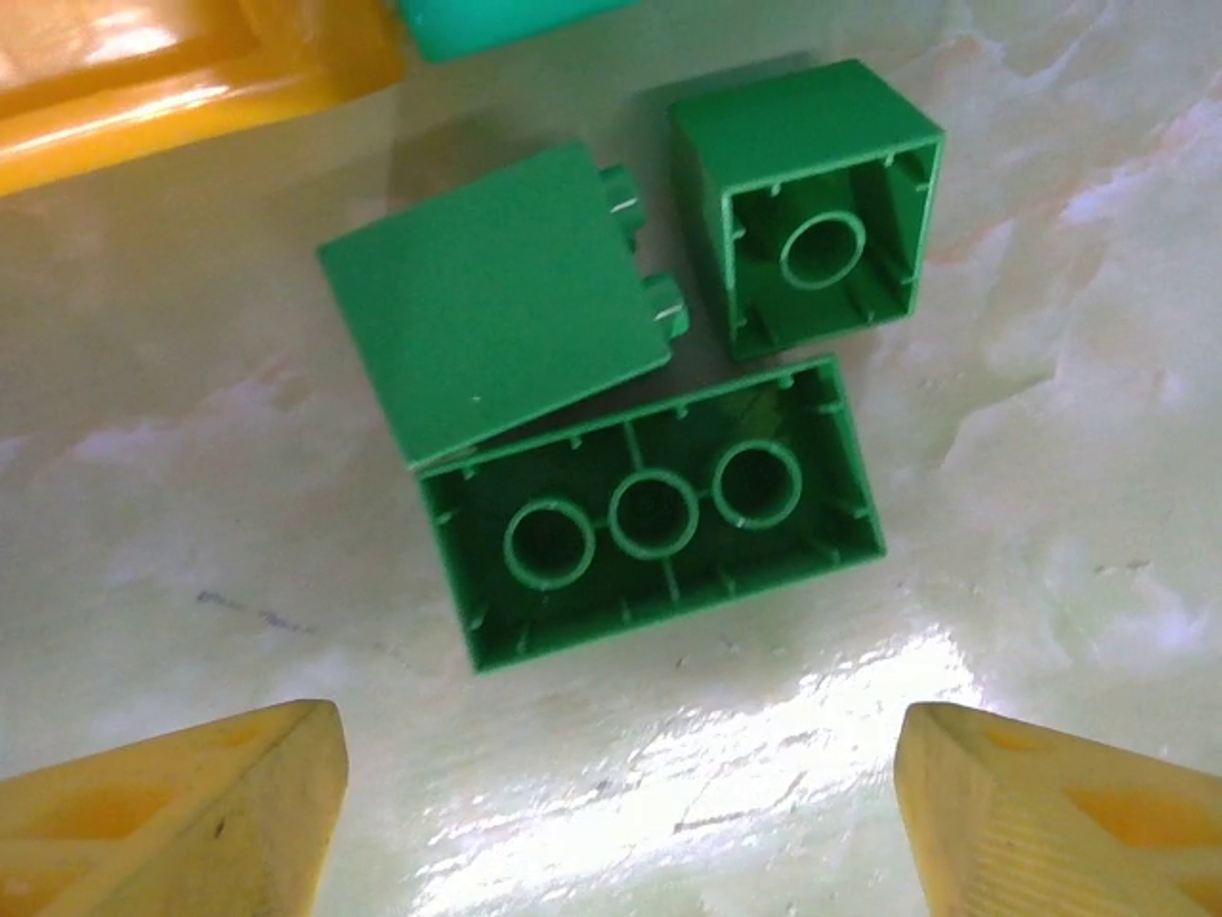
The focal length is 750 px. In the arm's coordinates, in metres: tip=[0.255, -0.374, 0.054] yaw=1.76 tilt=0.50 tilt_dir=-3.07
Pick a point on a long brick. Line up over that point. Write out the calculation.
Long brick: at (650, 518)
Going straight down, the gripper lands at: (613, 656)
Offset right in the picture ≈ 0.006 m
Offset up in the picture ≈ 0.020 m
Picture right, in the arm's axes = (cos(yaw), sin(yaw)) = (cos(1.76), sin(1.76)) = (-0.188, 0.982)
Picture up, in the arm's axes = (-sin(yaw), cos(yaw)) = (-0.982, -0.188)
Move = offset right * picture right + offset up * picture up = 0.006 * (-0.188, 0.982) + 0.020 * (-0.982, -0.188) = (-0.021, 0.002) m
Target = tip + move = (0.255, -0.374) + (-0.021, 0.002) = (0.234, -0.372) m
Length of the move = sqrt((-0.021)^2 + 0.002^2) = 0.021 m
Already lined up (within 0.02 m)? 0.021 >= 0.02, so no
